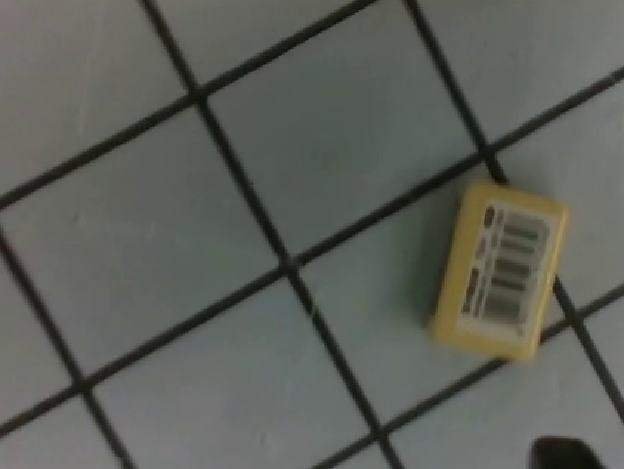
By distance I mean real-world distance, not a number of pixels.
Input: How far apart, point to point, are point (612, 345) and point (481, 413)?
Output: Approximately 3.5 centimeters
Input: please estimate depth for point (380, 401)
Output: Approximately 20.6 centimeters
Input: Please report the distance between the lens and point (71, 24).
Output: Approximately 21.0 centimeters
